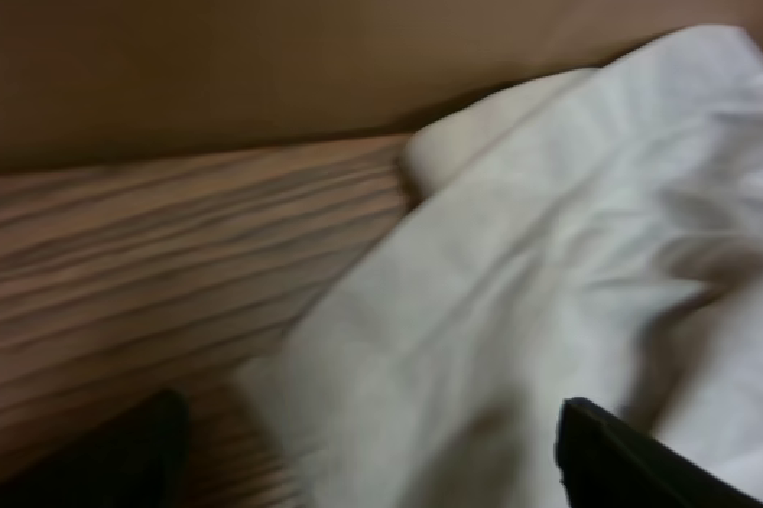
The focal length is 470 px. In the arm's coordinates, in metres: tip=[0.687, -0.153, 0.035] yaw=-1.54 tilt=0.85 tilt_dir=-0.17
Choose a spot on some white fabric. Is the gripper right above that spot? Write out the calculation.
White fabric: at (607, 272)
Spot straight below the gripper: (342, 419)
Error right in the picture: about 0.081 m
Error up in the picture: about 0.046 m
Picture right, in the arm's axes = (cos(yaw), sin(yaw)) = (cos(-1.54), sin(-1.54)) = (0.031, -1.000)
Picture up, in the arm's axes = (-sin(yaw), cos(yaw)) = (1.000, 0.031)
Move = error right * picture right + error up * picture up = 0.081 * (0.031, -1.000) + 0.046 * (1.000, 0.031) = (0.049, -0.080) m
New position = tip + move = (0.687, -0.153) + (0.049, -0.080) = (0.736, -0.233) m
Distance to move = sqrt(0.049^2 + (-0.080)^2) = 0.094 m
Lined up (within 0.02 m)? 0.094 >= 0.02, so no
